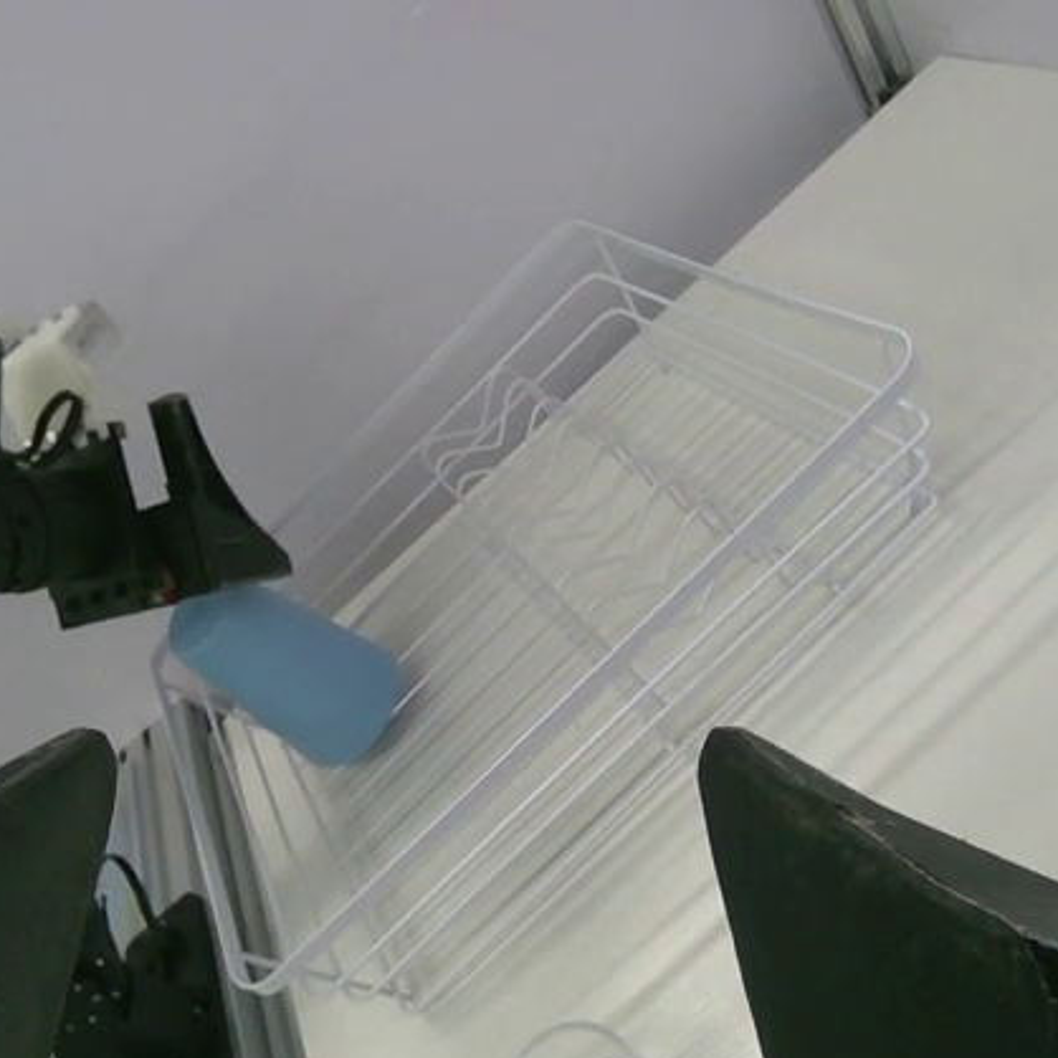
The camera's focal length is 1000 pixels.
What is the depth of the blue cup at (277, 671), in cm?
59.5
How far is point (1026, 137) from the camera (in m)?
0.579
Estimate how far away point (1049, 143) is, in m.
0.565
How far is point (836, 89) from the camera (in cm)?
73.0
